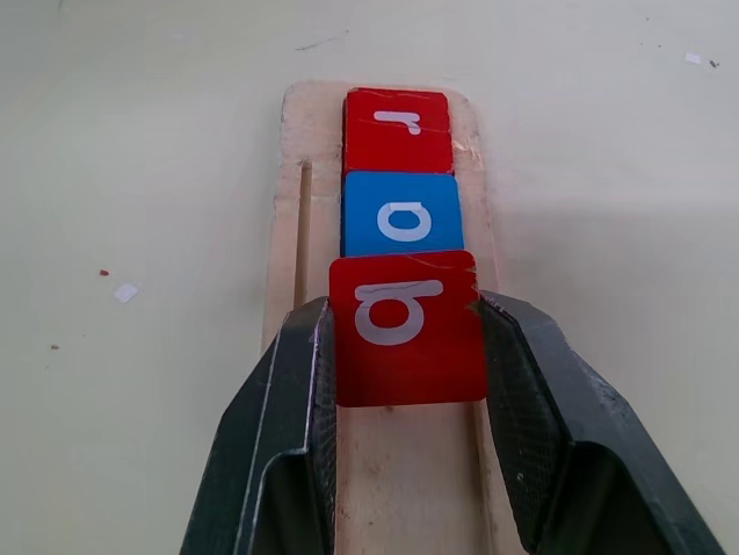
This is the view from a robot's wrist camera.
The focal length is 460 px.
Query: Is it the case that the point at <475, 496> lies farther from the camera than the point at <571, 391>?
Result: yes
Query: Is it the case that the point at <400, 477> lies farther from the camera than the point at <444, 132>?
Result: no
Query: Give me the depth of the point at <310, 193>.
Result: 0.131 metres
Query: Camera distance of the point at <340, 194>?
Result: 0.132 metres
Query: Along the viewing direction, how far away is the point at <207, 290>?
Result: 0.119 metres
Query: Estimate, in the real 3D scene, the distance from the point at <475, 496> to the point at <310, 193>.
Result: 0.088 metres
